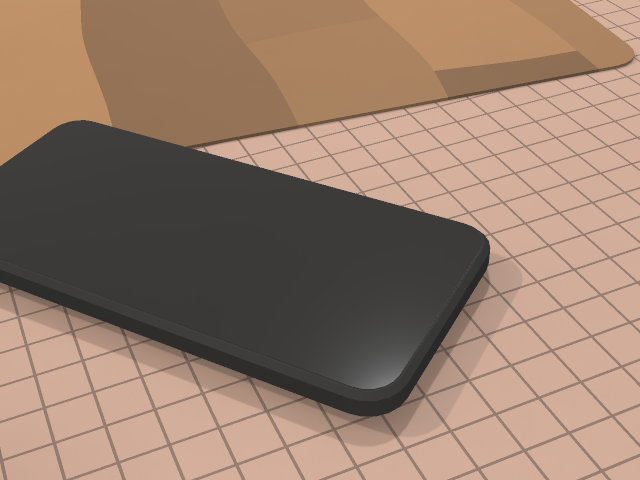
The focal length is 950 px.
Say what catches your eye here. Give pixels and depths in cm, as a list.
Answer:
- phone (237, 262): 24.6 cm

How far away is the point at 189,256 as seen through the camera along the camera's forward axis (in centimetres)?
24.9

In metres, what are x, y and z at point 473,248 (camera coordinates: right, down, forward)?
(0.040, 0.002, 0.248)

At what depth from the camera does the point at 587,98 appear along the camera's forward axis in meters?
0.327

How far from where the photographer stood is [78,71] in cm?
35.3

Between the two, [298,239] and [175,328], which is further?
[298,239]

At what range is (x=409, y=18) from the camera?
0.380 metres

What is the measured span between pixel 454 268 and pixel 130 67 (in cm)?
16.9

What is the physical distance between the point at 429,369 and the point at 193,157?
104 millimetres

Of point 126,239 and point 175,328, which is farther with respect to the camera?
point 126,239

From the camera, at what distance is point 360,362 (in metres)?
0.216

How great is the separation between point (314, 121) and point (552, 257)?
99 mm

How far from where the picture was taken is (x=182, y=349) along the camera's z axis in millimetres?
230

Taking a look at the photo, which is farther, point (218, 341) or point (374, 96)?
point (374, 96)

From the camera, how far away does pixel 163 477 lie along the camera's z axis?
0.668 ft

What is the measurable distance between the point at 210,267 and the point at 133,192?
0.043 meters

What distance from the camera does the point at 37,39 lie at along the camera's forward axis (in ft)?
1.232

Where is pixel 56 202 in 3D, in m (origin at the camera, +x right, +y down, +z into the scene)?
(-0.075, -0.011, 0.271)
